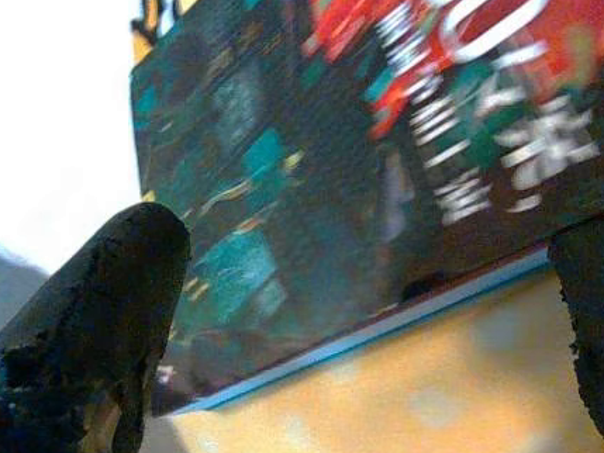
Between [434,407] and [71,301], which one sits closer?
[71,301]

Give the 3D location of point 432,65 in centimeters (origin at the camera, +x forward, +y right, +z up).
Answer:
(12.0, 2.8, 3.5)

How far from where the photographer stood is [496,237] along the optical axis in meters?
0.106

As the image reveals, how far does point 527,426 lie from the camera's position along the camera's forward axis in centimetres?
11.2

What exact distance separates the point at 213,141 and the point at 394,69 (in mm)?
72

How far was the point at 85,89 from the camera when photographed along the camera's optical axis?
0.328 metres

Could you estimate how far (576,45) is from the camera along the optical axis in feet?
0.318

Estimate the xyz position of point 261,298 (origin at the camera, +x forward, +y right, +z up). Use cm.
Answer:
(15.5, -1.1, -1.9)

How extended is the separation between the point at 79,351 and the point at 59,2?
361 mm

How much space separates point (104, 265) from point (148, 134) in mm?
141

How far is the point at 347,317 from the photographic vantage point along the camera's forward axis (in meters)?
0.134

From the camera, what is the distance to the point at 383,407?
0.138m

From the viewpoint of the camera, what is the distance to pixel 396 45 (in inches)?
5.05

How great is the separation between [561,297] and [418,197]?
3.4 centimetres

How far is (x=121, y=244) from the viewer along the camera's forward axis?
0.082m

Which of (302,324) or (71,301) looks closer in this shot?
(71,301)

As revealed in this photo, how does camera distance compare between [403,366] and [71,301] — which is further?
[403,366]

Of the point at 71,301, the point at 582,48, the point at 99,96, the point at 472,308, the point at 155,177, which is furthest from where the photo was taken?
the point at 99,96

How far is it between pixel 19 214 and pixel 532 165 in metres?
0.396

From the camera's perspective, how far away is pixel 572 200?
96 millimetres

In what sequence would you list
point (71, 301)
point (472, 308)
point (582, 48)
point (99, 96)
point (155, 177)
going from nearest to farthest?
point (71, 301)
point (582, 48)
point (472, 308)
point (155, 177)
point (99, 96)

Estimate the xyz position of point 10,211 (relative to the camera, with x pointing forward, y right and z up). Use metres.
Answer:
(0.432, -0.215, 0.012)
